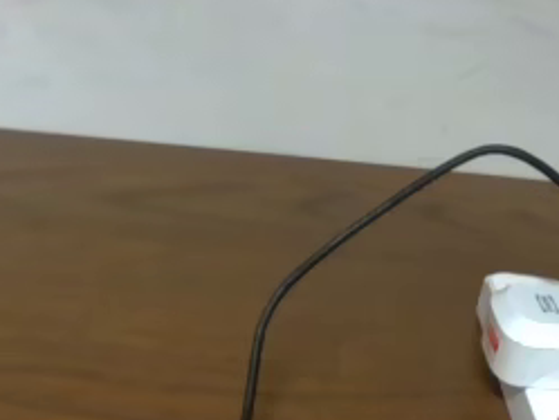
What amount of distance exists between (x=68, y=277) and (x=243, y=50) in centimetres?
23.7

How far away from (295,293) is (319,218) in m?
0.10

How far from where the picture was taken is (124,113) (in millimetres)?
615

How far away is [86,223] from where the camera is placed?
19.70 inches

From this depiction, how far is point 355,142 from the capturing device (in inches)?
24.07

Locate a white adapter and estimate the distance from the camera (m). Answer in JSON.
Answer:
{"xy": [548, 315], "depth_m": 0.329}

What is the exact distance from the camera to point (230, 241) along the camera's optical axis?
49.3cm

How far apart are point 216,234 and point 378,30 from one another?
20.6 cm

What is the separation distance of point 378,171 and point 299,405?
11.54 inches

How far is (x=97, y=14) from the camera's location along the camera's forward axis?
1.905ft

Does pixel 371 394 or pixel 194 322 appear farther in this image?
pixel 194 322

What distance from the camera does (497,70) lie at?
574mm

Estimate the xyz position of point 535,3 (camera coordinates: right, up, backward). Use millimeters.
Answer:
(194, 155, -549)

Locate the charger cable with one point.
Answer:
(257, 369)

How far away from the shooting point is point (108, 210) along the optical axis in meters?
0.52

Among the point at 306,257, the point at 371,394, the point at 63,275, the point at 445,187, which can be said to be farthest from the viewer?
the point at 445,187

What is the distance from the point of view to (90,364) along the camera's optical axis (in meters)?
0.37

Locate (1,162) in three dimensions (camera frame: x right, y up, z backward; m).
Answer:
(-0.210, 0.034, -0.577)

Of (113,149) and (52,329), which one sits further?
(113,149)
